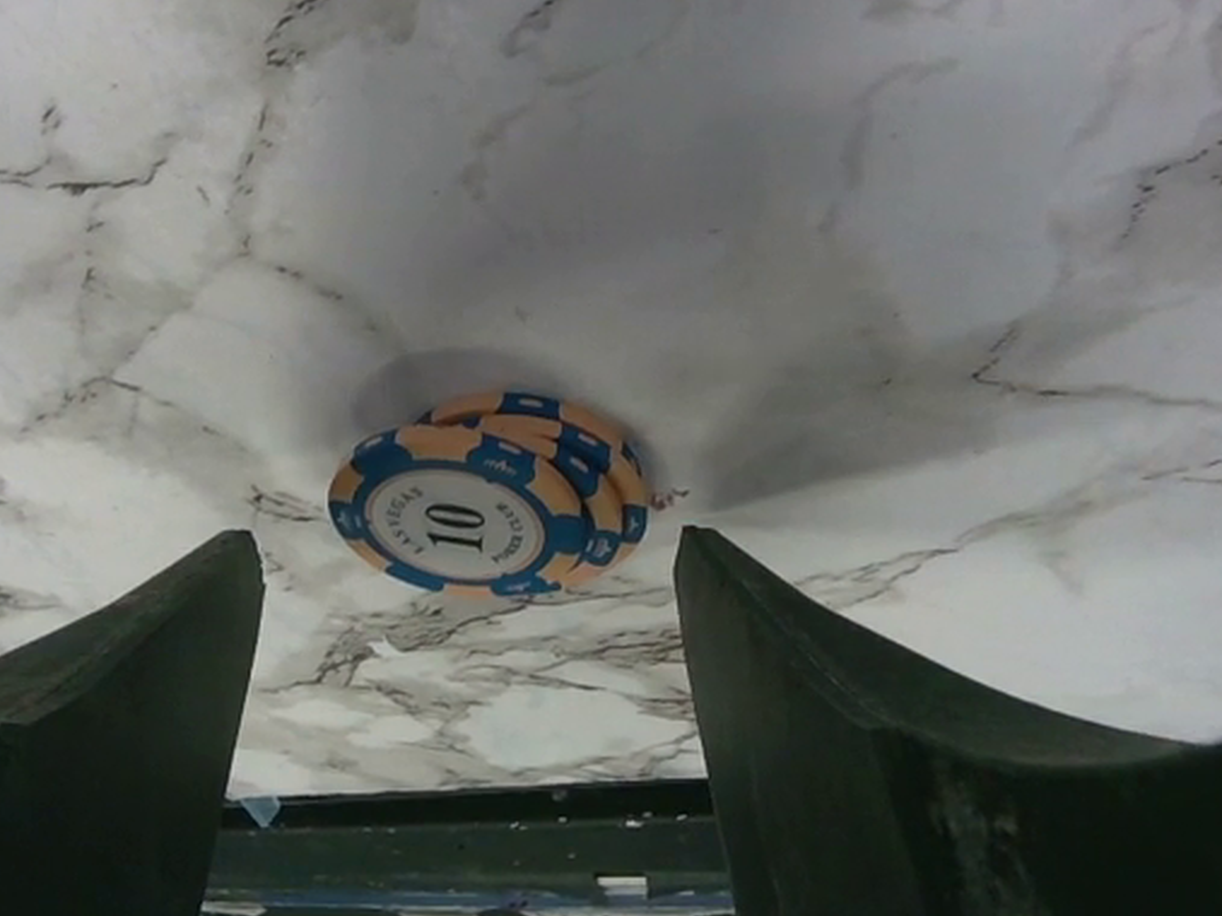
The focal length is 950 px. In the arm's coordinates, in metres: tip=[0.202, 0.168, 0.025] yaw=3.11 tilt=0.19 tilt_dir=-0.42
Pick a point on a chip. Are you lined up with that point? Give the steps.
Chip: pixel (449, 507)
Going straight down, the gripper lands at: (469, 552)
Error right in the picture ≈ -0.002 m
Error up in the picture ≈ 0.010 m
Picture right, in the arm's axes = (cos(yaw), sin(yaw)) = (cos(3.11), sin(3.11)) = (-1.000, 0.032)
Picture up, in the arm's axes = (-sin(yaw), cos(yaw)) = (-0.032, -1.000)
Move = error right × picture right + error up × picture up = -0.002 × (-1.000, 0.032) + 0.010 × (-0.032, -1.000) = (0.002, -0.010) m
Target = tip + move = (0.202, 0.168) + (0.002, -0.010) = (0.204, 0.158) m
Length of the move = √(0.002² + (-0.010)²) = 0.010 m
Lined up (within 0.02 m)? 0.010 < 0.02, so yes
